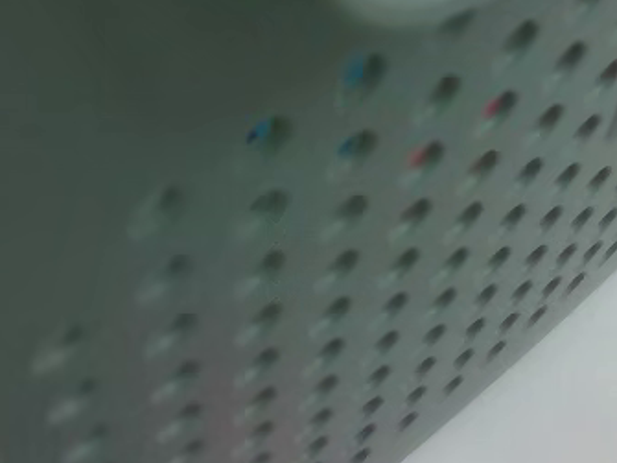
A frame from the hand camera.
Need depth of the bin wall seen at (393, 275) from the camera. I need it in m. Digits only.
0.132
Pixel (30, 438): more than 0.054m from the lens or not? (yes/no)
Yes
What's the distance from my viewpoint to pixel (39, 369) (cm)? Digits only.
8.9
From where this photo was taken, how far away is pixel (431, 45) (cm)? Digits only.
9.6
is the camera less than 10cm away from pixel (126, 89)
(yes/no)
Yes
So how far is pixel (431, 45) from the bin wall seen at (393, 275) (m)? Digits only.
0.042
